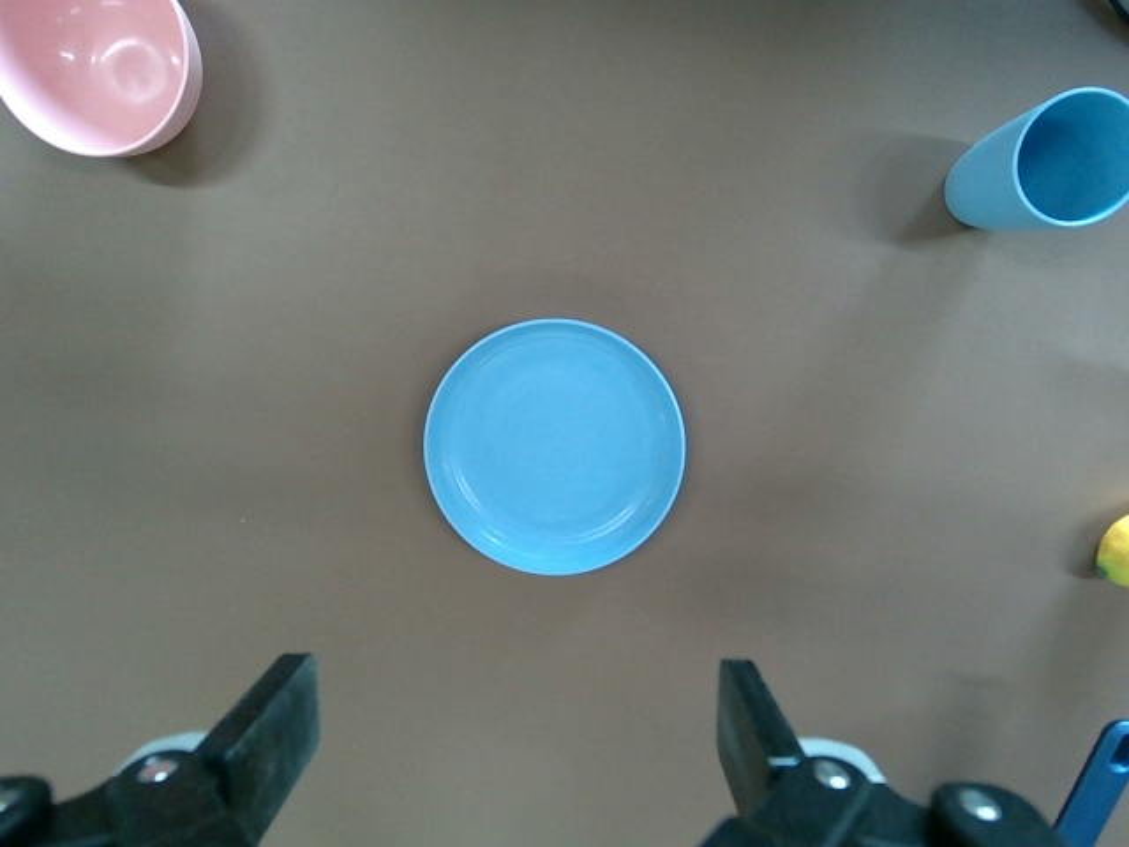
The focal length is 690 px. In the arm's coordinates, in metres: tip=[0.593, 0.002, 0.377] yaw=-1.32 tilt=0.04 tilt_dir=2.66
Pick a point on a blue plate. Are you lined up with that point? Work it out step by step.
Blue plate: pixel (554, 436)
Where the gripper would land: (563, 432)
Error right in the picture ~ -0.007 m
Error up in the picture ~ -0.003 m
Picture right, in the arm's axes = (cos(yaw), sin(yaw)) = (cos(-1.32), sin(-1.32)) = (0.248, -0.969)
Picture up, in the arm's axes = (-sin(yaw), cos(yaw)) = (0.969, 0.248)
Move = error right * picture right + error up * picture up = -0.007 * (0.248, -0.969) + (-0.003) * (0.969, 0.248) = (-0.005, 0.006) m
New position = tip + move = (0.593, 0.002) + (-0.005, 0.006) = (0.588, 0.008) m
Distance to move = sqrt((-0.005)**2 + 0.006**2) = 0.008 m
Lined up (within 0.02 m)? 0.008 < 0.02, so yes
